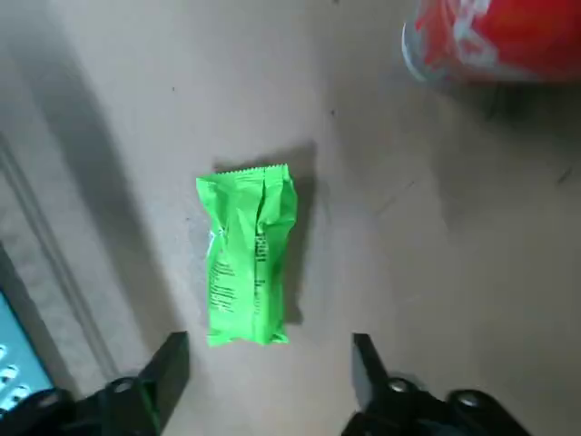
> What about the green snack at pixel [247, 253], within 10 centimetres of the jaw tips? Answer yes or no.
yes
